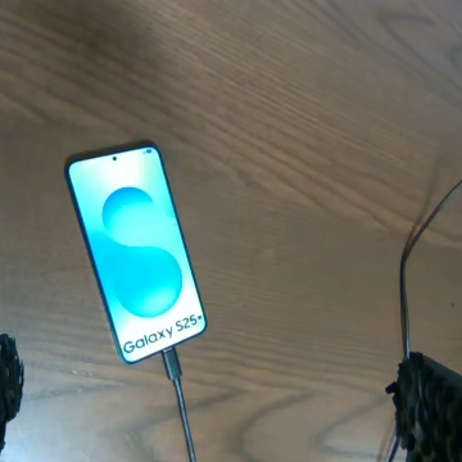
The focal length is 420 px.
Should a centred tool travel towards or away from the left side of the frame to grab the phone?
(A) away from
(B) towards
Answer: (B)
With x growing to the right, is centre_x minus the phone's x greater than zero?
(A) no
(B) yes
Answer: (B)
